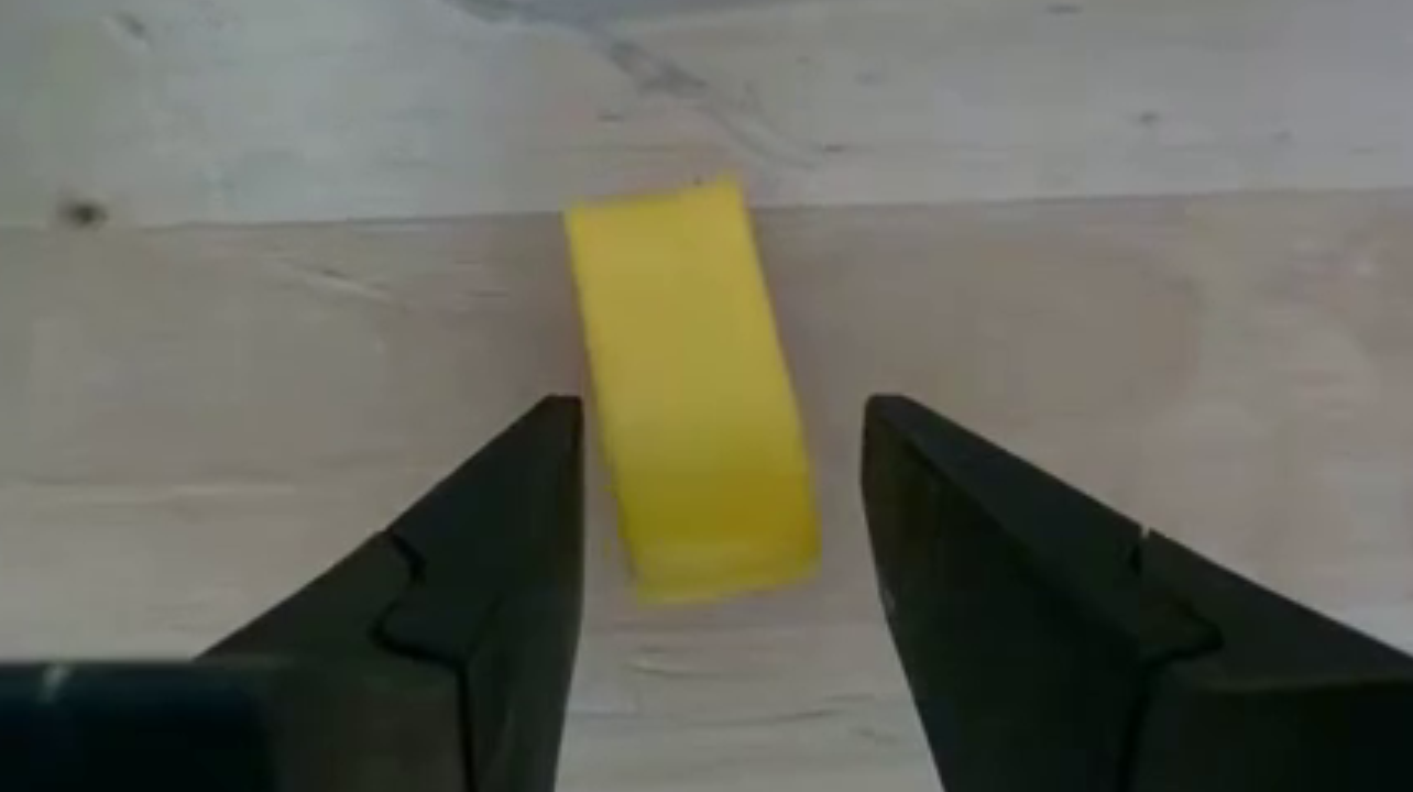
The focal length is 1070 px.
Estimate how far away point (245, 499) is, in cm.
11.8
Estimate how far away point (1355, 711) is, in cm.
4.4
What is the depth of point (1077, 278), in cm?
11.7
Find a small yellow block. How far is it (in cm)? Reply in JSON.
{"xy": [688, 364], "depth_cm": 9.9}
